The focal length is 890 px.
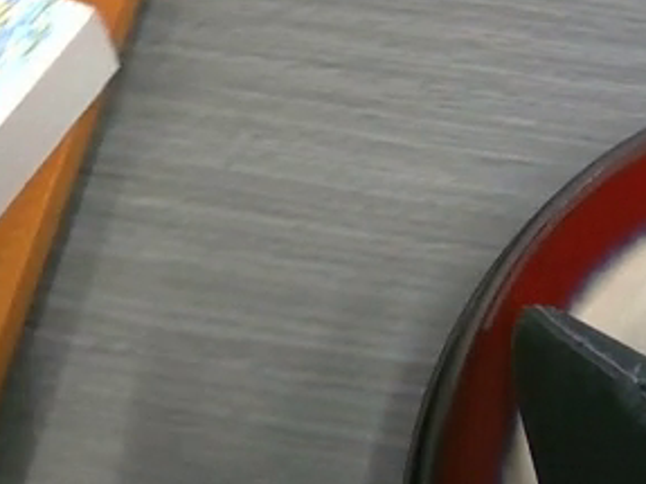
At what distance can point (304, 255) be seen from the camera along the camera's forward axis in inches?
8.47

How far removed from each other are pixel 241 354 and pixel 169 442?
1.00 inches

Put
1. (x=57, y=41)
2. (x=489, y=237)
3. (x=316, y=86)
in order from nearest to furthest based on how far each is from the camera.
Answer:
(x=57, y=41)
(x=489, y=237)
(x=316, y=86)

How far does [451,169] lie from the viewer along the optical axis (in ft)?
0.741

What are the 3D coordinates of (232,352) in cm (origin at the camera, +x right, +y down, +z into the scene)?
(-2.1, 2.5, 20.4)

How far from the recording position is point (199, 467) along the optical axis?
192 mm

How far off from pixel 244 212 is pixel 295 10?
0.067 meters

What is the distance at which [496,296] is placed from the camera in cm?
16.4

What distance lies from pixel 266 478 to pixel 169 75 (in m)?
0.112

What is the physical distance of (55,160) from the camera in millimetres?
199

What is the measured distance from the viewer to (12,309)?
7.25 inches

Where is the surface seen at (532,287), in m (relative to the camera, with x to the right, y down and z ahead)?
(0.038, 0.008, 0.166)

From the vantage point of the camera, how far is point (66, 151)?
20.1 centimetres

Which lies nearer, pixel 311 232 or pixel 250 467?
pixel 250 467

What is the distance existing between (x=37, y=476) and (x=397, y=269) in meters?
0.095

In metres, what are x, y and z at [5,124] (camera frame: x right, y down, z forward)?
(-0.066, -0.024, 0.179)

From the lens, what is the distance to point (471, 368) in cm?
15.9

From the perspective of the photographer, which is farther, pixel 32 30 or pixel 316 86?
pixel 316 86

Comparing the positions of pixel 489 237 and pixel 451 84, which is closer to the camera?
pixel 489 237

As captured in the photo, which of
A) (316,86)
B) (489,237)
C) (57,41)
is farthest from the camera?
(316,86)

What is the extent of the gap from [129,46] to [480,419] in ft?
0.483

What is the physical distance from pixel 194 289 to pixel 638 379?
0.398 ft

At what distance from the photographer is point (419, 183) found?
224 millimetres
